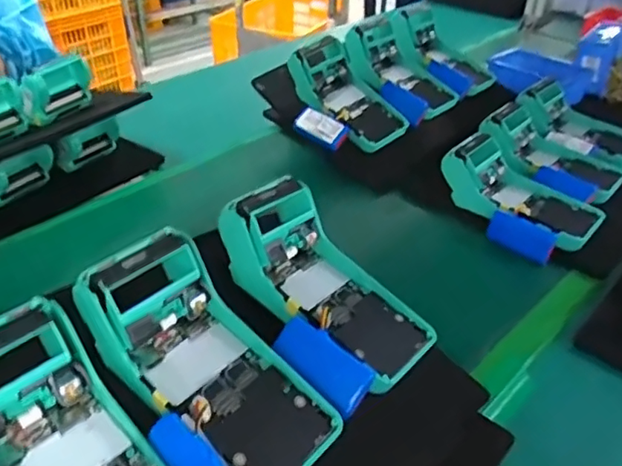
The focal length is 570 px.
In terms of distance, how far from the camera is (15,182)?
68.3cm

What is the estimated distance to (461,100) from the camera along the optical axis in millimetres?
812

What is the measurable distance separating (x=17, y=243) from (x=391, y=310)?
461 mm

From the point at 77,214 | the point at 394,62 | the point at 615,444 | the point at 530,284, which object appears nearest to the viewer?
the point at 615,444

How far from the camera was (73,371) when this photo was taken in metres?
0.318

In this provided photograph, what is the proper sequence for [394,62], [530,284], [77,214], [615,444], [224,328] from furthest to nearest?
[394,62]
[77,214]
[530,284]
[615,444]
[224,328]

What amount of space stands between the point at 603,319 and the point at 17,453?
489mm

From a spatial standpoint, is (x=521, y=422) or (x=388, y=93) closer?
(x=521, y=422)

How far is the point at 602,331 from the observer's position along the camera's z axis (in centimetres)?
52.9

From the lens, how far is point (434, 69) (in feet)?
2.730

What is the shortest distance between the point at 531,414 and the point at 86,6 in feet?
6.660

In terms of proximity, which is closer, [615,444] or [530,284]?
[615,444]

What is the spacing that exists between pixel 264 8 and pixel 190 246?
264.0 cm

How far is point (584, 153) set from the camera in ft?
2.394

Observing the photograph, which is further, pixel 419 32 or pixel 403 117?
pixel 419 32

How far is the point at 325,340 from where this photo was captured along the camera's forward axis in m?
0.379

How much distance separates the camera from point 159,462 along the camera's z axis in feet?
1.007

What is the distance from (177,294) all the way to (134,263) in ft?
0.108

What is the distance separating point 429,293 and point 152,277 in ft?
1.171

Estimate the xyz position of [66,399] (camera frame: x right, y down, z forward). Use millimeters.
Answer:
(-133, 91, 312)

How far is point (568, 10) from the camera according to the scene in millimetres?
1345

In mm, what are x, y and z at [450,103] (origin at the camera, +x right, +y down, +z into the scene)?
(193, -179, 793)

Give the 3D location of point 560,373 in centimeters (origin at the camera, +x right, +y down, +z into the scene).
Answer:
(21.7, 12.3, 49.9)
